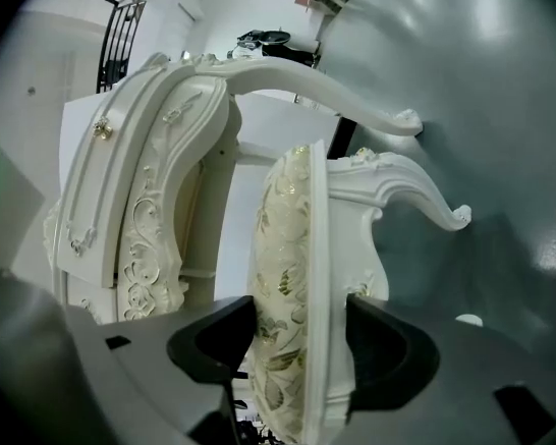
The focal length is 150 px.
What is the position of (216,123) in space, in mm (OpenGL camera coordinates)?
(-97, 148, -208)

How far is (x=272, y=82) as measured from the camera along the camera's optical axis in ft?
0.912

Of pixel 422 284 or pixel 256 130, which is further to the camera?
pixel 256 130

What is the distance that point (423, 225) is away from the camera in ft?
1.041

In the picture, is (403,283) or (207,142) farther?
(403,283)

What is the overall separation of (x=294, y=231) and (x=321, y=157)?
5.3 centimetres

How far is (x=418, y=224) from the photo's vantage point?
334 millimetres

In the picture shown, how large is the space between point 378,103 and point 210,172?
2.614 ft

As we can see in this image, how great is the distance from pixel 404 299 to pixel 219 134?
60.4 centimetres

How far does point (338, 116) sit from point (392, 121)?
18.53 inches

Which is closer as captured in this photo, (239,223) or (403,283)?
(403,283)

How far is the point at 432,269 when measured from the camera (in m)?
0.273

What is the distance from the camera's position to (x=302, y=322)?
0.072 m

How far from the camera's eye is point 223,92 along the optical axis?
200mm

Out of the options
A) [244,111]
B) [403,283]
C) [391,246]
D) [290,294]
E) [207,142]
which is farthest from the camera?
[244,111]

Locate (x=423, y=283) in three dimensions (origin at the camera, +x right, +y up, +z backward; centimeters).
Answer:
(38.1, -16.7, -29.1)

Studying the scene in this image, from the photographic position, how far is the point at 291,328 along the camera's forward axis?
7.4cm

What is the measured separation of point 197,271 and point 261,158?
0.480 m

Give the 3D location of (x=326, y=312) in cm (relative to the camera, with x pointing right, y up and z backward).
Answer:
(2.3, -4.5, -6.9)

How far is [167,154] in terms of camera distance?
0.178 m

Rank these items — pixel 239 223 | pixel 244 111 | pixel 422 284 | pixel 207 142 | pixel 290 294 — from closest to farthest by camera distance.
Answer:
pixel 290 294 < pixel 207 142 < pixel 422 284 < pixel 244 111 < pixel 239 223

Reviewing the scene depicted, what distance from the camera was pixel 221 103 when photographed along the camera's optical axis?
20.0 cm

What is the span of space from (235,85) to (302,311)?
40.3 cm
